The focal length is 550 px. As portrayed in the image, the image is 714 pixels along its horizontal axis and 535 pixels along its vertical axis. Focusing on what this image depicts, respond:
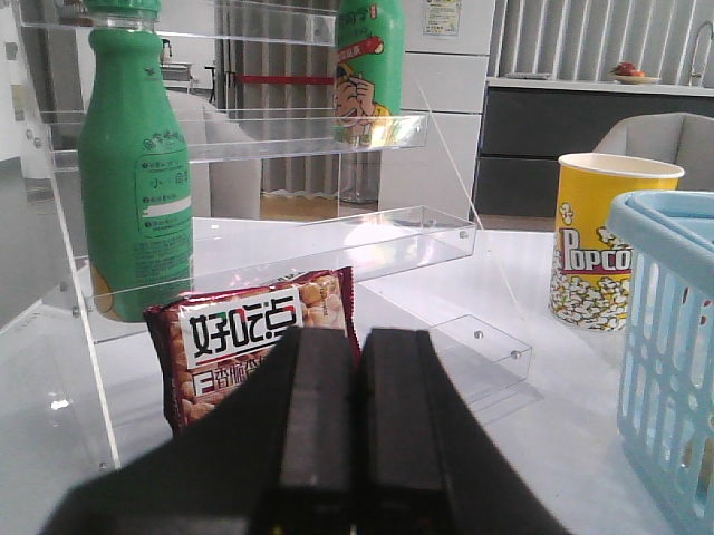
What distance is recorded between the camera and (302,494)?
70mm

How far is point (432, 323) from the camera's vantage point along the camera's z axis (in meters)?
0.604

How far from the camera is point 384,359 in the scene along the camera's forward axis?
10.0cm

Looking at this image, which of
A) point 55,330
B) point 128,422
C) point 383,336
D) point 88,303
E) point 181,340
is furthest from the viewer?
point 55,330

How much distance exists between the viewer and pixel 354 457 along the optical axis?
0.077 meters

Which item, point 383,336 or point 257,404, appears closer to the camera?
point 257,404

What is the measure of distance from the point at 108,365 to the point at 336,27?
373 millimetres

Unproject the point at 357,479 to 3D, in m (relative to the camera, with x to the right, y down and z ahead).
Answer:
(0.000, 0.031, 0.073)

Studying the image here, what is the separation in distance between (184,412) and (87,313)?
0.301 ft

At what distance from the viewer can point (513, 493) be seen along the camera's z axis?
71mm

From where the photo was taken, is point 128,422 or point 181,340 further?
point 128,422

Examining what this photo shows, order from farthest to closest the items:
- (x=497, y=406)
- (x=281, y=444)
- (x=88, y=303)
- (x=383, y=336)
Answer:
(x=497, y=406) → (x=88, y=303) → (x=383, y=336) → (x=281, y=444)

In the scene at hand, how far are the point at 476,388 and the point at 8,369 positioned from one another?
1.355 ft

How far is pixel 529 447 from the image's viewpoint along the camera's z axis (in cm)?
41.4

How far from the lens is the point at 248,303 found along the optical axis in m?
0.348

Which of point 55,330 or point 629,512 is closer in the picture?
point 629,512

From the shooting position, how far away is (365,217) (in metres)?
0.508

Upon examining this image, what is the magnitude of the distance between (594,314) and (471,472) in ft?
1.877

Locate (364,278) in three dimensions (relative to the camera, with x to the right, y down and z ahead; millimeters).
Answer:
(5, 29, 453)

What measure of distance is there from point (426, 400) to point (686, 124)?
74.10 inches

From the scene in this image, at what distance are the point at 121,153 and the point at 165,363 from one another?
0.128 m

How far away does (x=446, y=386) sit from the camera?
0.309 feet

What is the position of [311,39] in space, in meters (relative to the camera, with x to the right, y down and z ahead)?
(-0.047, -0.209, 0.565)
